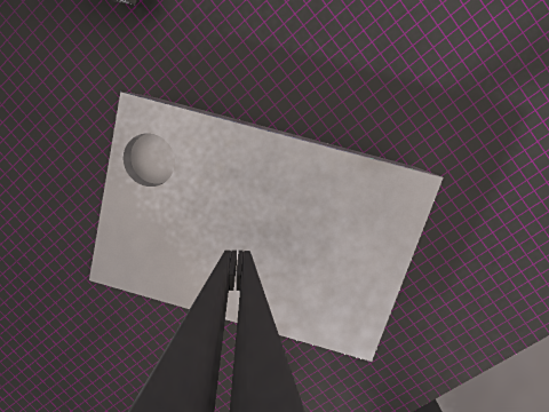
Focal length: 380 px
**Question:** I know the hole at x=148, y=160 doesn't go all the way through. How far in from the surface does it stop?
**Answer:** Approximately 12 mm.

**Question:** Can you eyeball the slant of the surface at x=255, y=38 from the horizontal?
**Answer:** Approximately 0°.

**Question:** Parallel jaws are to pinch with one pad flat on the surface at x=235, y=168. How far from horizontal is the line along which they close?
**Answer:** Approximately 90°.

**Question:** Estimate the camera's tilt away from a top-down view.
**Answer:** Approximately 13°.

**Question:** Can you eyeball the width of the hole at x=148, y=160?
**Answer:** Approximately 34 mm.

